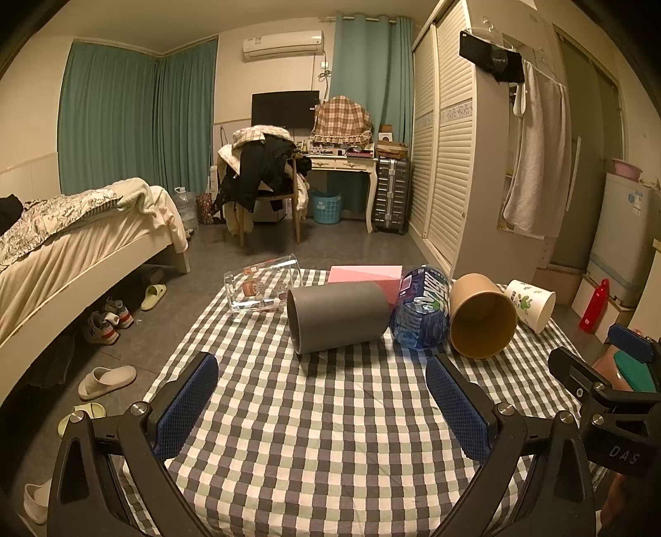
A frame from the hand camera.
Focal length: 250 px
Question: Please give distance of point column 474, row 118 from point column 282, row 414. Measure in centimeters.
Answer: Roughly 137.0 cm.

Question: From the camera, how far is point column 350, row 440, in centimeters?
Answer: Roughly 17.7 cm.

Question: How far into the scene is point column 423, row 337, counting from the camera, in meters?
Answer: Roughly 0.262 m.

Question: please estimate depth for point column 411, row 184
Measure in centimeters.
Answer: Roughly 236.0 cm.

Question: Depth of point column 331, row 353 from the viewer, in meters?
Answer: Roughly 0.271 m.

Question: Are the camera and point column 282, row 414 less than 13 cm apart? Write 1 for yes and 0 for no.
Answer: 0

